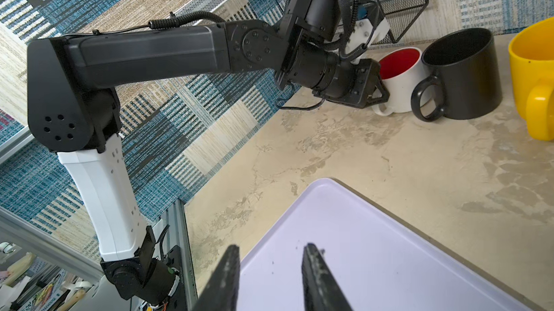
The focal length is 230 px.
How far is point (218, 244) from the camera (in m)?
0.476
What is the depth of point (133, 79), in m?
0.275
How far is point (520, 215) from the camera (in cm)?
23.2
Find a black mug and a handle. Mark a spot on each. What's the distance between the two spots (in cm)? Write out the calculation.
Black mug: pixel (463, 77), depth ~ 30.2 cm
Handle: pixel (537, 103), depth ~ 22.2 cm
Difference across the image ~ 4.2 cm
Depth difference = 30.2 - 22.2 = 8.0 cm
Total distance = sqrt(difference across the image**2 + depth difference**2) = sqrt(4.2**2 + 8.0**2) = 9.0 cm
